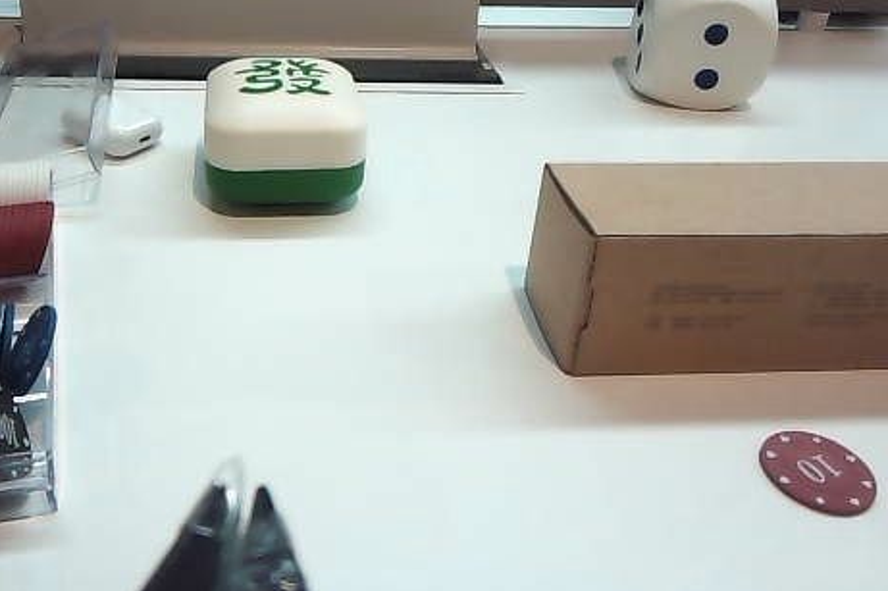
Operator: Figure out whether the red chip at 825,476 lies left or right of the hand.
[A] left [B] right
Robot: B
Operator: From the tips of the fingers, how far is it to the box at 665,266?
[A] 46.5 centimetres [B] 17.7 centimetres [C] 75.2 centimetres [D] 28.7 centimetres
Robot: D
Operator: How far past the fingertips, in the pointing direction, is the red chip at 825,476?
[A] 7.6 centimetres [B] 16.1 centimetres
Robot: B
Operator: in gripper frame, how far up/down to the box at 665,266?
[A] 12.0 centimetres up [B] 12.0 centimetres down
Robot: B
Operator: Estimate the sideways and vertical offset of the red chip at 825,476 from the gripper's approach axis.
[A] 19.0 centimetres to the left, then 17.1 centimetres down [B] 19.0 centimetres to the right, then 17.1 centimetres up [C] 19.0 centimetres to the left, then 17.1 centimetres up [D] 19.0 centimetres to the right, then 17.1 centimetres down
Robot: D
